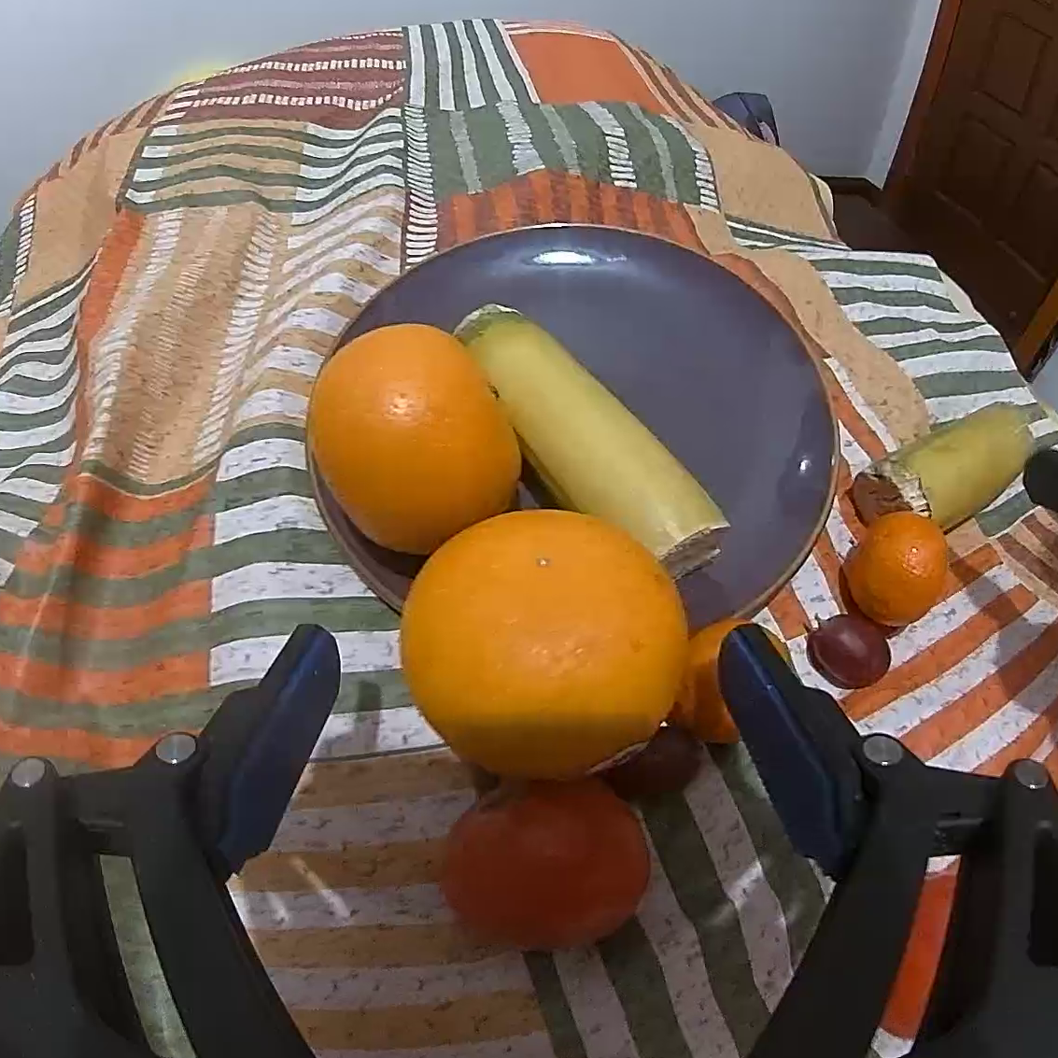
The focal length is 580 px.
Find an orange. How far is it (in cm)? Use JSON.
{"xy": [413, 439], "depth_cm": 13.9}
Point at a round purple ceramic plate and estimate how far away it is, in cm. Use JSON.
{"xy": [718, 375], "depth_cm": 21.5}
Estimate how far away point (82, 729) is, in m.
0.14
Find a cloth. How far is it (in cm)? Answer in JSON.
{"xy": [96, 544], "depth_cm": 16.8}
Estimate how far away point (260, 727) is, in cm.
7.5
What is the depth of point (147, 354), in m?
0.21
